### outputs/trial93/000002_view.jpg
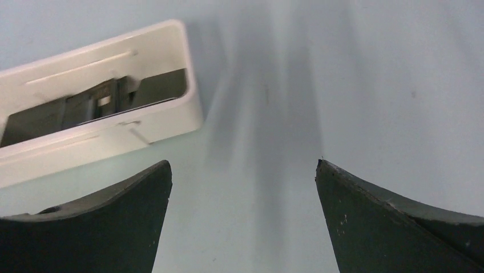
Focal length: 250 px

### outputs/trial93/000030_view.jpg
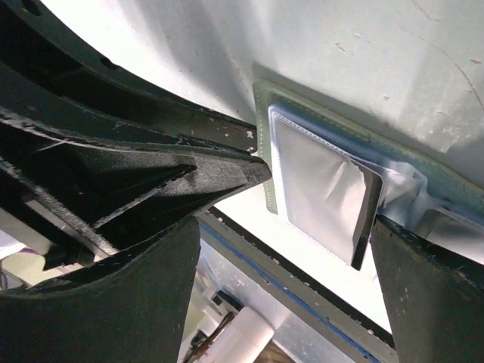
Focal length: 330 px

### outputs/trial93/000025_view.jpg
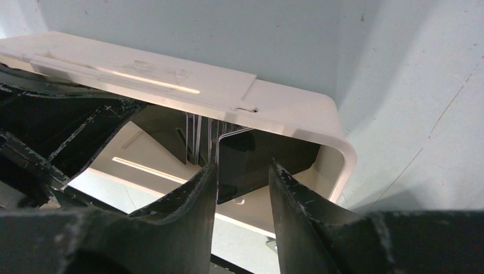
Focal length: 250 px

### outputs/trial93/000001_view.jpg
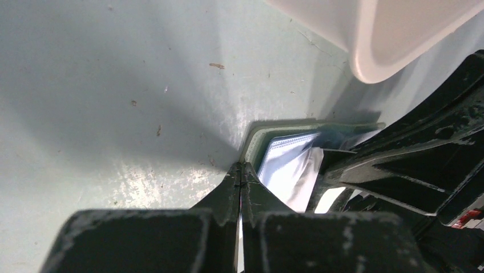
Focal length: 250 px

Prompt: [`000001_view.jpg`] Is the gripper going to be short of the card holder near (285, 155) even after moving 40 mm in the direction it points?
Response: no

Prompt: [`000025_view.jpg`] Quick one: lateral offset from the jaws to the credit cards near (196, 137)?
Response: Looks like 35 mm left.

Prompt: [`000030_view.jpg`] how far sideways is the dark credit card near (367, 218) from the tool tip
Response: 37 mm right or so.

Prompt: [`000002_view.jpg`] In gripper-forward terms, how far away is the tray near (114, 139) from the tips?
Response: Roughly 57 mm ahead of the tips.

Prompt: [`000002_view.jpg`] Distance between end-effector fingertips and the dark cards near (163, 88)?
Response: Distance is 157 mm.

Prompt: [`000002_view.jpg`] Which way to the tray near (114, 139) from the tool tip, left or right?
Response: Hmm, left.

